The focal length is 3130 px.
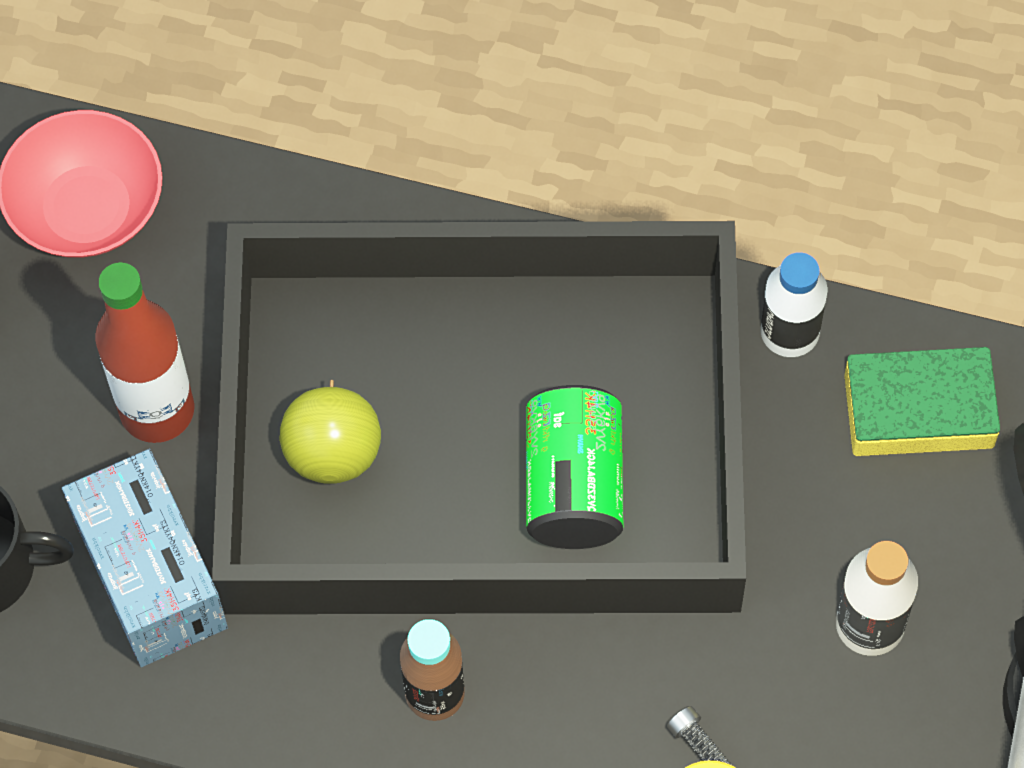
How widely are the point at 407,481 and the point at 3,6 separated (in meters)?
1.125

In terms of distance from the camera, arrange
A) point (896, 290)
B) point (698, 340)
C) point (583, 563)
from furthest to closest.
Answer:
point (896, 290) → point (698, 340) → point (583, 563)

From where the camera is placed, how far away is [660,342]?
2498 millimetres

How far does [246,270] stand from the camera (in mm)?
2485

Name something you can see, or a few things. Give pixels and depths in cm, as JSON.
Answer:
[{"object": "bottle", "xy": [432, 671], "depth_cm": 228.8}]

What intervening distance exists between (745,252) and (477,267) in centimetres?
76.6

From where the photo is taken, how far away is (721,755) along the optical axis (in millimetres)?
2345

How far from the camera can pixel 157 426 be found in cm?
244.4

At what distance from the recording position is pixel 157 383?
237.6cm

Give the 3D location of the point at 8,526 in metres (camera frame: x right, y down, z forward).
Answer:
(-0.393, 0.111, 2.441)

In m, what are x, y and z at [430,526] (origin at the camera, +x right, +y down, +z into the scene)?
(-0.064, 0.111, 2.437)

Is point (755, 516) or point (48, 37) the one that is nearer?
point (755, 516)

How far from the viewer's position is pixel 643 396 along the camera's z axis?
8.135 feet

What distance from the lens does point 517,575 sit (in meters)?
2.343

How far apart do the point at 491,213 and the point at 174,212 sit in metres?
0.259

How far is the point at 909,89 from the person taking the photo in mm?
3300

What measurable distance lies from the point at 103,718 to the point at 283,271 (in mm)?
392

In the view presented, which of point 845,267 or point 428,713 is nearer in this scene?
point 428,713
